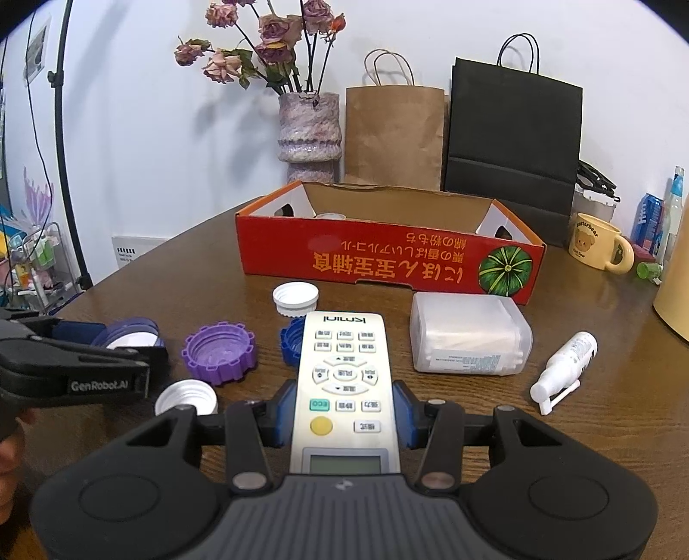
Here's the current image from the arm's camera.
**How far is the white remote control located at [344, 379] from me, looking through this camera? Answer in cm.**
14.0 cm.

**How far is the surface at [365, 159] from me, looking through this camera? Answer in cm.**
59.3 cm.

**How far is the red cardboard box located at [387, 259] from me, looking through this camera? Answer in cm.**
30.9 cm.

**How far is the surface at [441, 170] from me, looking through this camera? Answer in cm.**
55.0 cm.

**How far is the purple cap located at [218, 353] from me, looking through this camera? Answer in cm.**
21.2 cm.

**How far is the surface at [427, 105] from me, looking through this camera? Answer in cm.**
50.2 cm.

